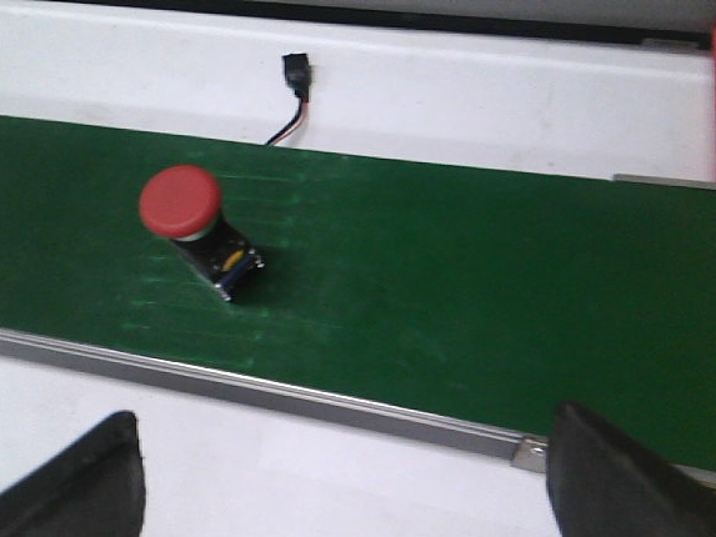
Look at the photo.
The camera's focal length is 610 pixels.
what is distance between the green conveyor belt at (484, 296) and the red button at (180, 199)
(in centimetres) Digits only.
16.1
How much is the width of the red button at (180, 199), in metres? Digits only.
0.034
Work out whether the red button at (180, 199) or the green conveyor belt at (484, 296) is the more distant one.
green conveyor belt
